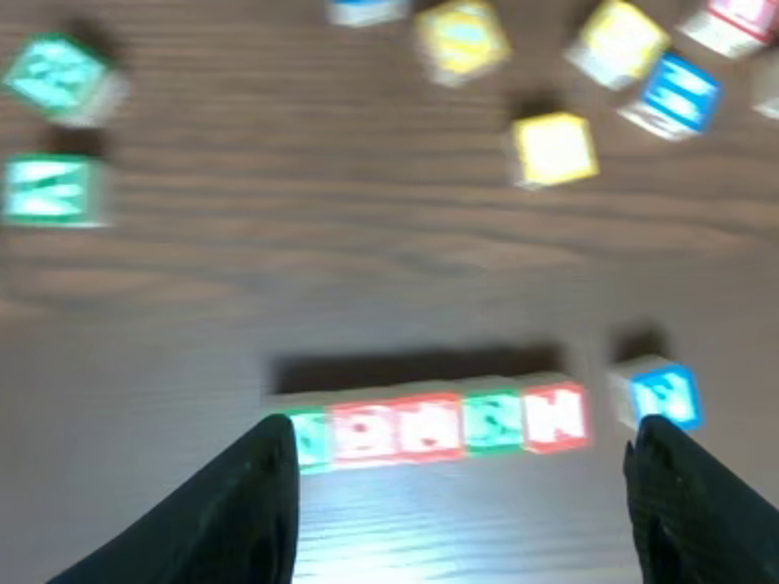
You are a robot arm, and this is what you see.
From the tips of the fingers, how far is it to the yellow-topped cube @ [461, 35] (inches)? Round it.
about 10 in
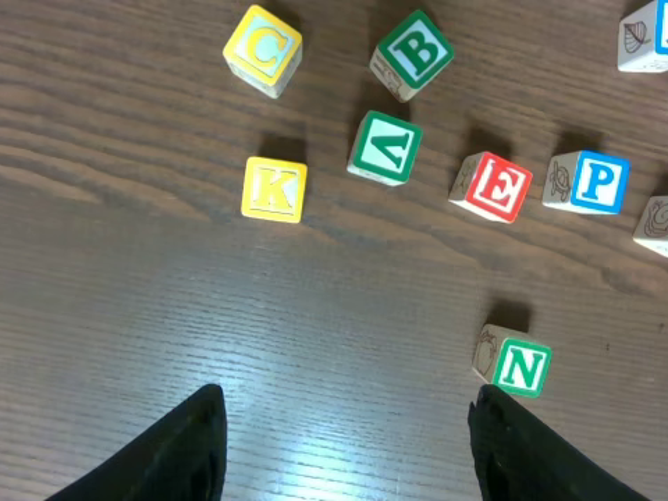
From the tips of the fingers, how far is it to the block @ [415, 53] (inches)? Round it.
about 8 in
